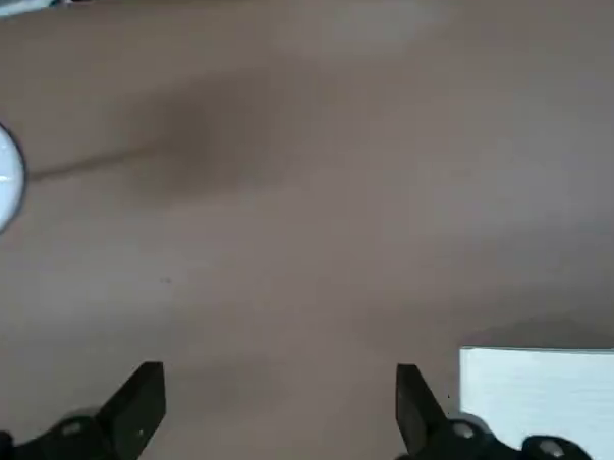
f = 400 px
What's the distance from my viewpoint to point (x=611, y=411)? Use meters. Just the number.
0.345

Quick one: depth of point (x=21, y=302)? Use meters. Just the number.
0.390

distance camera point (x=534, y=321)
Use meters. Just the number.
0.360

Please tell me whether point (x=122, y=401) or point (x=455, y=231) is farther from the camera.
point (x=455, y=231)

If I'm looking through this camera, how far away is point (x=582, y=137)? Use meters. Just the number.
0.366

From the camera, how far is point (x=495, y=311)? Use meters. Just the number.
0.363

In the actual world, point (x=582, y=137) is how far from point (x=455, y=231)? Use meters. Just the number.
0.145

